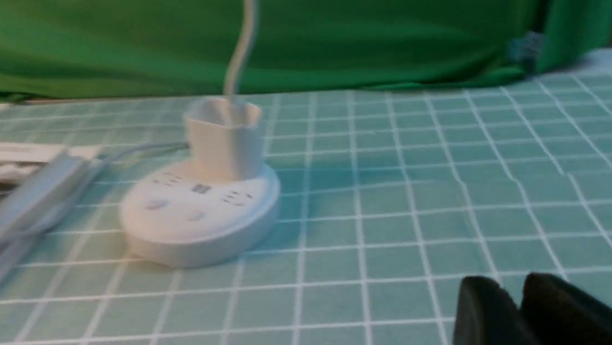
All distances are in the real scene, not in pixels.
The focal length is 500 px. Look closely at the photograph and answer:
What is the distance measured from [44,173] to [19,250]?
0.246 ft

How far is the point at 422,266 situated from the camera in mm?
374

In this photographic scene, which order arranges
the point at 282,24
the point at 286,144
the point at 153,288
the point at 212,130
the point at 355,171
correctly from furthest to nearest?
the point at 282,24
the point at 286,144
the point at 355,171
the point at 212,130
the point at 153,288

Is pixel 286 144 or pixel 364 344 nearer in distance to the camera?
pixel 364 344

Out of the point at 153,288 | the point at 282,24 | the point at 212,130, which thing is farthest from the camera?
the point at 282,24

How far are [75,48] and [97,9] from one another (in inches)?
2.50

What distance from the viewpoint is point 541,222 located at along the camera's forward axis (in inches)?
15.94

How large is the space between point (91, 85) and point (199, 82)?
0.491 feet

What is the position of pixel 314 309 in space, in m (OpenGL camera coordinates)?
(0.006, -0.095, -0.348)

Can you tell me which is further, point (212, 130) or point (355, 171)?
point (355, 171)

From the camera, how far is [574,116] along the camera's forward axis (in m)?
0.545

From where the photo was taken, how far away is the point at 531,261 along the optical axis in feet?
1.213

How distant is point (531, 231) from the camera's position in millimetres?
397

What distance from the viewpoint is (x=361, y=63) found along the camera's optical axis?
64.5 cm

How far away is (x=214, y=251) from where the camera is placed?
387 millimetres

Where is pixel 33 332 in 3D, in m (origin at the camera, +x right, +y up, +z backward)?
(-0.189, -0.111, -0.350)

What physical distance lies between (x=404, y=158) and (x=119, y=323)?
0.300m

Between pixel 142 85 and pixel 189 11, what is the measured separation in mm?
123

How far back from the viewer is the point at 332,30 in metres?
0.625

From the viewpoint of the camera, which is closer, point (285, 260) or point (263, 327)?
point (263, 327)

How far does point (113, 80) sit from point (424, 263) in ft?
1.636

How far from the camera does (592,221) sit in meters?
0.401

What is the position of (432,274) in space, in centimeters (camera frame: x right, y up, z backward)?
(9.4, -7.5, -36.7)
